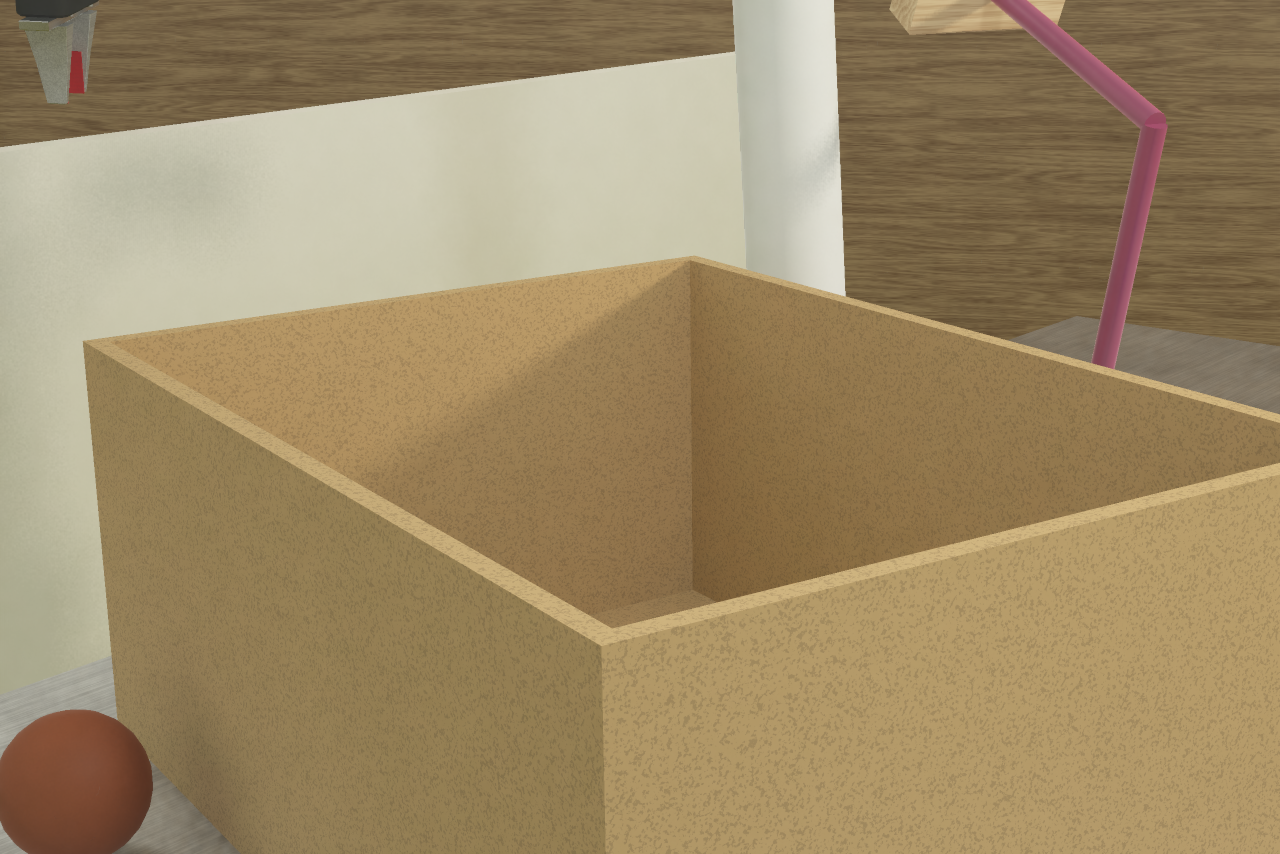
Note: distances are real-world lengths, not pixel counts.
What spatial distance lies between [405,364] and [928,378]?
0.758 ft

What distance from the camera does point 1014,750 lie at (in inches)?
23.10

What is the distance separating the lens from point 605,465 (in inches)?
38.02

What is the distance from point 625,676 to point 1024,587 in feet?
0.439

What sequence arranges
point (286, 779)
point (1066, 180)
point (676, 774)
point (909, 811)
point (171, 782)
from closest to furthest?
point (676, 774) < point (909, 811) < point (286, 779) < point (171, 782) < point (1066, 180)

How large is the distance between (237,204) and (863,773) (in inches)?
35.78

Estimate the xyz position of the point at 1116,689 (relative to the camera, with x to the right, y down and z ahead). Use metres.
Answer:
(0.142, 0.078, 0.605)

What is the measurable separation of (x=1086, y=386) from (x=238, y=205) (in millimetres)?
763

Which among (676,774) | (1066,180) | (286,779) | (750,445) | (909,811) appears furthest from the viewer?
(1066,180)

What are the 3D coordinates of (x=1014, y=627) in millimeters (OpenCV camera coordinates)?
(106, 57, 575)

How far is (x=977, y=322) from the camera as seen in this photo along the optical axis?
3.201 metres

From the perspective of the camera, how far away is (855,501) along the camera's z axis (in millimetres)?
886

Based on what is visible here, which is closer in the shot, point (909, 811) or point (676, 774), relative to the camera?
point (676, 774)

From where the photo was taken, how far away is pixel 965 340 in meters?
0.808

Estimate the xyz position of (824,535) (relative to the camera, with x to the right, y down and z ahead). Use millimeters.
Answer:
(83, 49, 909)

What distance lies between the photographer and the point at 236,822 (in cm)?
75.5

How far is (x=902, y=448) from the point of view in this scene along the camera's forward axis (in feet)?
2.796

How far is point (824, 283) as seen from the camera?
1040mm

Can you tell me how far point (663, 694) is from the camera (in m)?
0.511

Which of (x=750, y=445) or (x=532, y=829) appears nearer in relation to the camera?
(x=532, y=829)

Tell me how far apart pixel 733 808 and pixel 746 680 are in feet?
0.116

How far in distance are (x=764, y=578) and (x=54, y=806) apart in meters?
0.361

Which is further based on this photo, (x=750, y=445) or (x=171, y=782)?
(x=750, y=445)
